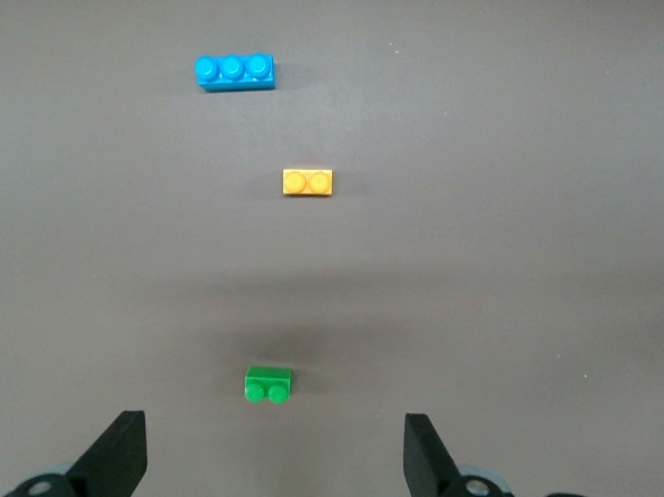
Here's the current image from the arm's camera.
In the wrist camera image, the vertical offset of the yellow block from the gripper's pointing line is 0.123m up.
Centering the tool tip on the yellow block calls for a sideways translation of 0.003m to the right.
